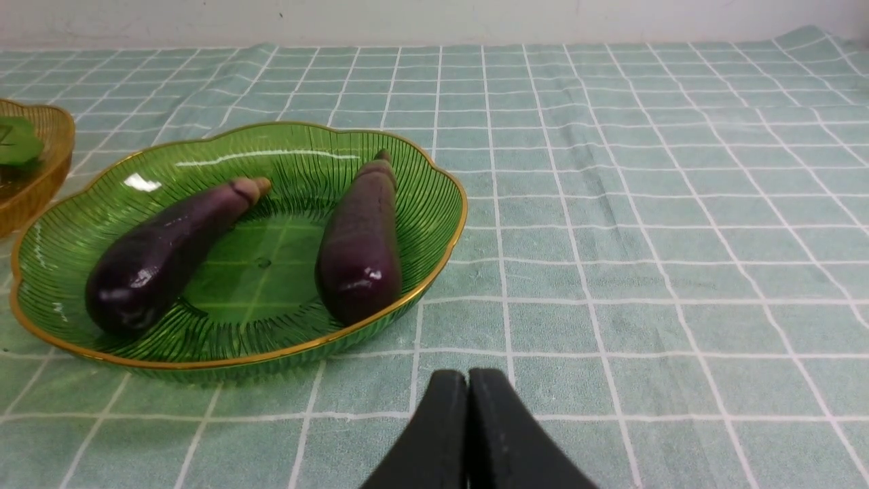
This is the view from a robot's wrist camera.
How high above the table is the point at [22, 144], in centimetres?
~2.9 cm
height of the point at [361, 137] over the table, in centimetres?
~3.3 cm
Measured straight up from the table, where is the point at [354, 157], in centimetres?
~2.1 cm
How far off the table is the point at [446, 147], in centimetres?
~0.0 cm
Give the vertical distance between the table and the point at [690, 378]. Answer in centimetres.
~0.0 cm
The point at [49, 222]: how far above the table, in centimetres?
~3.6 cm
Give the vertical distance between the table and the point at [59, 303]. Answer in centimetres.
~1.7 cm
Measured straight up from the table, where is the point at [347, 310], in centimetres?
~2.8 cm
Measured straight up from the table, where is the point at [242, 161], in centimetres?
~2.6 cm
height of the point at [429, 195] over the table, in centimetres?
~2.1 cm
